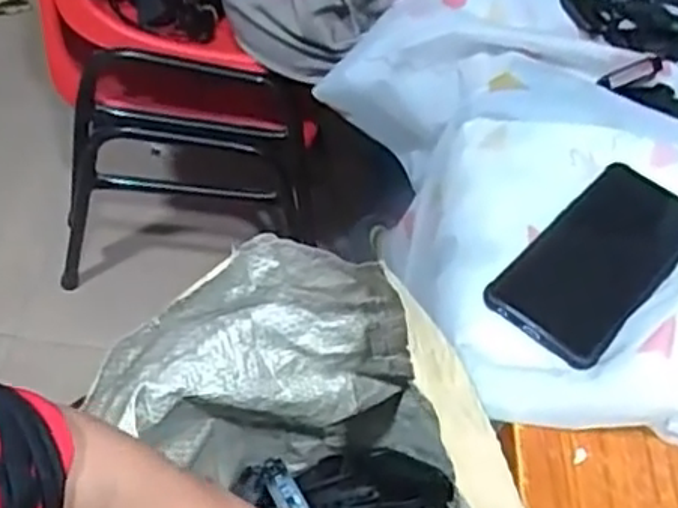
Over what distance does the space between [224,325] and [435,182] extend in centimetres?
21.7

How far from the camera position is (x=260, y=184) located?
106.4 centimetres

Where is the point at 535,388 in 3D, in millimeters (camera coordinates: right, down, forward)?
(109, 74, 468)

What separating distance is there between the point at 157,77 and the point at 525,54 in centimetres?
46.1

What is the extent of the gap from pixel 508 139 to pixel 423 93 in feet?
0.393

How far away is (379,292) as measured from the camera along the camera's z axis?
48.2 centimetres

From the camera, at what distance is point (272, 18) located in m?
0.881

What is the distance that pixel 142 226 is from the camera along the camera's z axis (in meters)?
1.273

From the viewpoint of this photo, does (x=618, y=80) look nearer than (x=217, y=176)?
Yes

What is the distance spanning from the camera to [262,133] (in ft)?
3.296

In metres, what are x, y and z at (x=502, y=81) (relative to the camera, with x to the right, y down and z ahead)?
(0.123, -0.129, 0.634)

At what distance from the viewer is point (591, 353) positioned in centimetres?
48.4

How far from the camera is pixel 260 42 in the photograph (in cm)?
91.9

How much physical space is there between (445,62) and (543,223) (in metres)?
0.197

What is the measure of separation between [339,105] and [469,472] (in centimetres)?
39.4

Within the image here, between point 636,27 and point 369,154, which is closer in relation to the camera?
point 636,27

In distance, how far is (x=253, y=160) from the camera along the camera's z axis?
3.338ft

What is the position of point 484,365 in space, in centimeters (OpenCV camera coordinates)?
(8.3, 6.4, 48.3)

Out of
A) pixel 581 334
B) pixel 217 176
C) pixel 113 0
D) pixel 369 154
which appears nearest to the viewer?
pixel 581 334

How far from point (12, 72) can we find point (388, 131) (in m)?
0.921

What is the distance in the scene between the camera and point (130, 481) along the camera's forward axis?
28.3cm

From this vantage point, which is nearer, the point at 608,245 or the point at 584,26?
the point at 608,245

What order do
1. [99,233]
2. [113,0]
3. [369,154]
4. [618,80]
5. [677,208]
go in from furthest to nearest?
[99,233] → [369,154] → [113,0] → [618,80] → [677,208]
